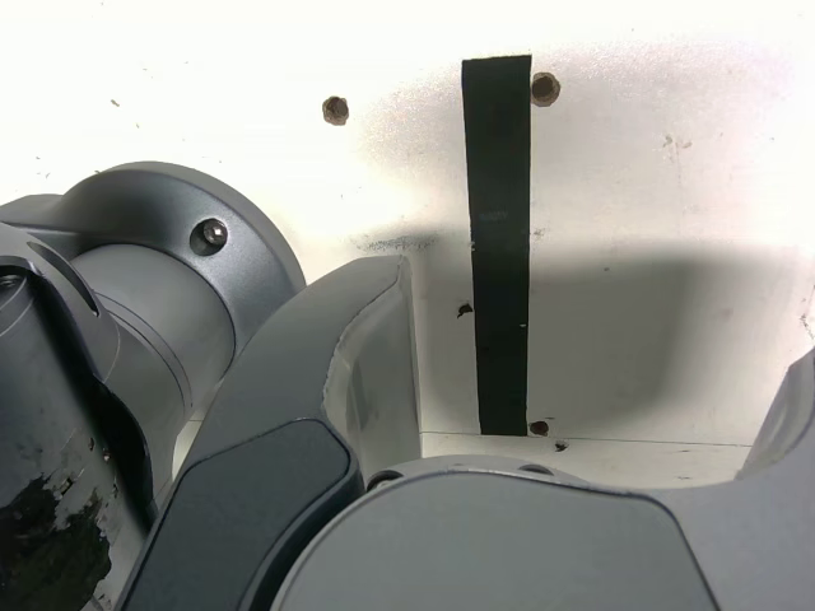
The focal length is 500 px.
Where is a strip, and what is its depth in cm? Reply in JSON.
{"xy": [499, 243], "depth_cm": 17.3}
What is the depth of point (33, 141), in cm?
18.0
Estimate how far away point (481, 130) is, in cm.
15.4
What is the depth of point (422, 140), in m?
0.159
